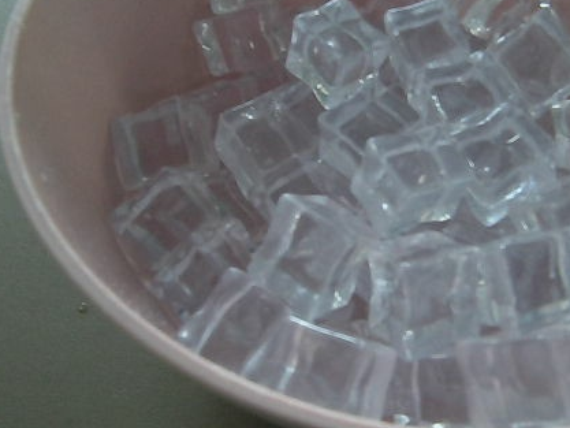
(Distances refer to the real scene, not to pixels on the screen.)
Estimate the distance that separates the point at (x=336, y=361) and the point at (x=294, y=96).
8.5 centimetres
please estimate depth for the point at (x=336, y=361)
14.4 centimetres
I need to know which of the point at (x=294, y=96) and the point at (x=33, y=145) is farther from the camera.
The point at (x=294, y=96)
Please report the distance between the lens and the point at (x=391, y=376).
14.7 centimetres
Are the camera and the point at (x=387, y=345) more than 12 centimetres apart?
Yes
